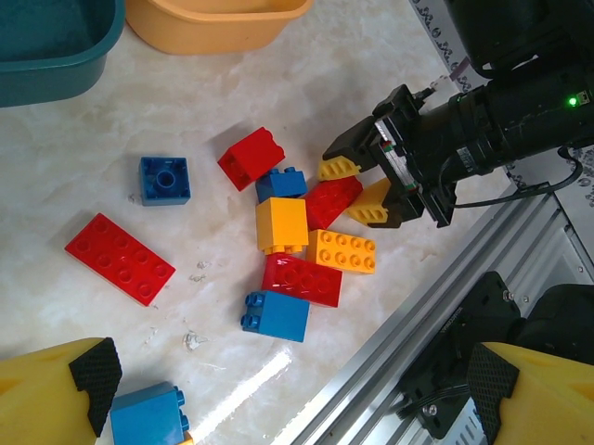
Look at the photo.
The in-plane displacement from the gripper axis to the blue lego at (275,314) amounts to 13 millimetres left and 106 millimetres down.
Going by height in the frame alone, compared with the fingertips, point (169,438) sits lower.
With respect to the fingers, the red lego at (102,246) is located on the left.
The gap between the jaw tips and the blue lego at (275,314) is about 179 millimetres.
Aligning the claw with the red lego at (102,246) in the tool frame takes 125 millimetres left and 44 millimetres down.
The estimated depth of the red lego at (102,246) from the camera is 237 millimetres.
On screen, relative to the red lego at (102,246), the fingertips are lower.
